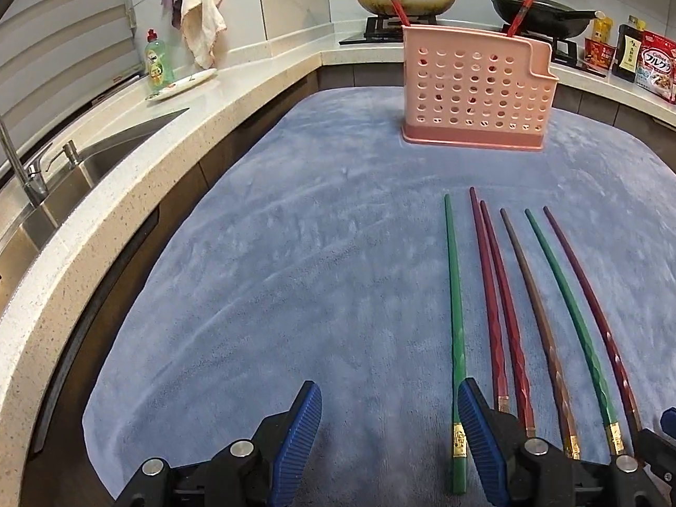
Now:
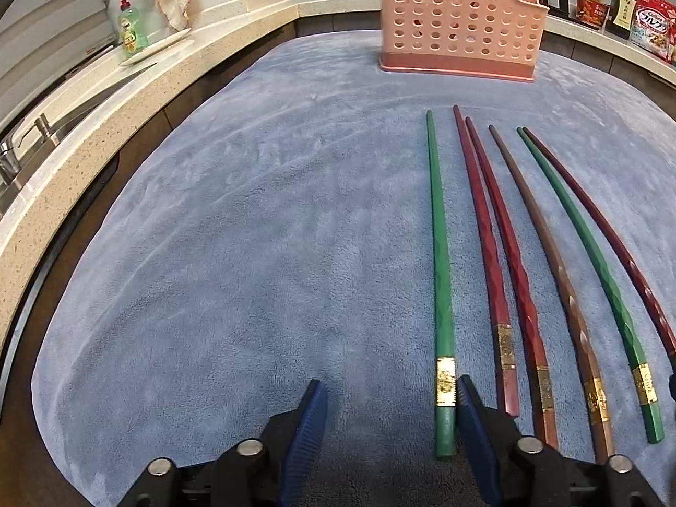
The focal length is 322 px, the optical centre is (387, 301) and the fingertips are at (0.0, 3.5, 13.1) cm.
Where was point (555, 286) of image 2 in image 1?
[546, 363]
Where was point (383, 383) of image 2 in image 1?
[412, 439]
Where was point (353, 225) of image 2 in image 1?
[387, 311]
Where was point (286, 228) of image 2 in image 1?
[332, 311]
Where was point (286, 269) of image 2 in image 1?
[334, 348]
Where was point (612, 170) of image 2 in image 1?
[606, 245]
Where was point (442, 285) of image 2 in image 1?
[458, 362]
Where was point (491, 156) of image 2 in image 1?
[501, 242]
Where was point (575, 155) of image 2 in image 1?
[574, 233]
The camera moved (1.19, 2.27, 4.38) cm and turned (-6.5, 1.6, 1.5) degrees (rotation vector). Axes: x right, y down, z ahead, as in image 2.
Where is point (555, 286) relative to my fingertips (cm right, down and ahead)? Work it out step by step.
Same point in image 1: (546, 363)
Lens distortion: too large to triangulate
Estimated depth ~ 14.5 cm
Right of the camera ~ 8.4 cm
Down from the camera ~ -0.7 cm
Offset = (right, down, depth) - fingertips = (8.4, -0.7, 14.5) - (0.0, 3.5, 13.1) = (8.4, -4.2, 1.4) cm
Would the fingertips close on that exact spot? no
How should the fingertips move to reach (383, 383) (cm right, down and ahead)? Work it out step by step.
Same point in image 1: (412, 439)
Lens distortion: too large to triangulate
Estimated depth ~ 12.3 cm
Right of the camera = (x - centre x) * depth / focal length = (383 - 387) * 12.3 / 322 = -0.2 cm
Down from the camera = (y - centre y) * depth / focal length = (383 - 301) * 12.3 / 322 = 3.1 cm
Offset = (right, down, depth) - fingertips = (-0.2, 3.1, 12.3) - (0.0, 3.5, 13.1) = (-0.2, -0.4, -0.8) cm
Would the fingertips close on that exact spot? yes
